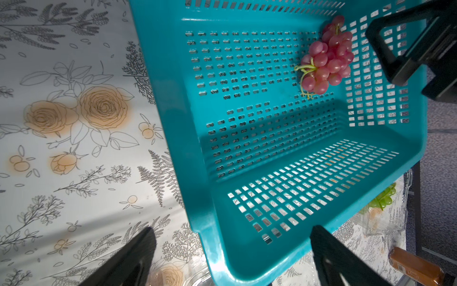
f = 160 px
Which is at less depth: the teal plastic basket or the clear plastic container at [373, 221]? the teal plastic basket
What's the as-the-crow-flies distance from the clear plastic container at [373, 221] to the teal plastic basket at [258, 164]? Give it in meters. 0.384 meters
